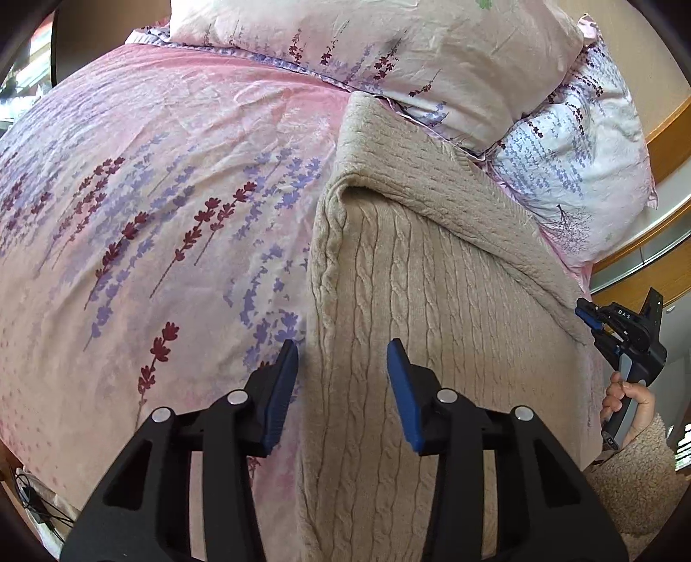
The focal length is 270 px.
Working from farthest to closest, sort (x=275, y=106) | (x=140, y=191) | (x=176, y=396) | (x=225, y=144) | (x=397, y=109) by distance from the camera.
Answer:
(x=397, y=109) → (x=275, y=106) → (x=225, y=144) → (x=140, y=191) → (x=176, y=396)

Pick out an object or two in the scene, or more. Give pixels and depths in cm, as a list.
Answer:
- pink floral bedspread (151, 195): 12.6 cm

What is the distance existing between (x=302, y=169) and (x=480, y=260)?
18.9cm

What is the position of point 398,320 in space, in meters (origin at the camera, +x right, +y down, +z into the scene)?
(0.034, 0.024, 0.160)

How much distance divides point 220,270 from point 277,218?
51 mm

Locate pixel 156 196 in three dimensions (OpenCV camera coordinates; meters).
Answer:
(-0.115, -0.052, 0.128)

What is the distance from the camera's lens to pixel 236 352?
12.1 centimetres

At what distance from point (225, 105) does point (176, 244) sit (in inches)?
6.02

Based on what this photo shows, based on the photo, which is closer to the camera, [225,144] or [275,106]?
[225,144]

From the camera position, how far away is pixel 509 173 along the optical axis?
0.347 metres

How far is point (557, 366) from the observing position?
255 mm

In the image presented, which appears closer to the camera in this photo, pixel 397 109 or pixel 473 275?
pixel 473 275

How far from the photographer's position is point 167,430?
57 millimetres

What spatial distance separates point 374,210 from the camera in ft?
0.588

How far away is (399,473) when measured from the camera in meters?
0.120

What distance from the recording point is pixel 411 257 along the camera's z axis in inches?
7.21

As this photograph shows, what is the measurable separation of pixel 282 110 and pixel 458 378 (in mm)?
276

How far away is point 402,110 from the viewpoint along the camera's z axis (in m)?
0.312
